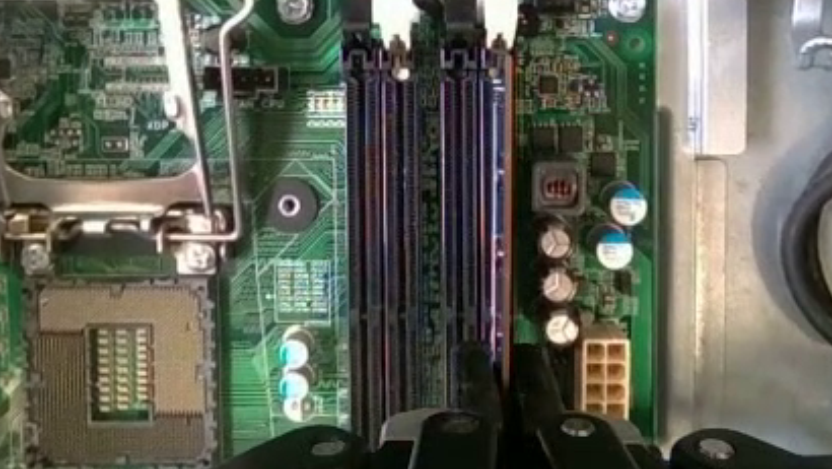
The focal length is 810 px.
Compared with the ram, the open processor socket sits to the left in the photo.
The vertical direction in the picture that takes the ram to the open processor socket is down.
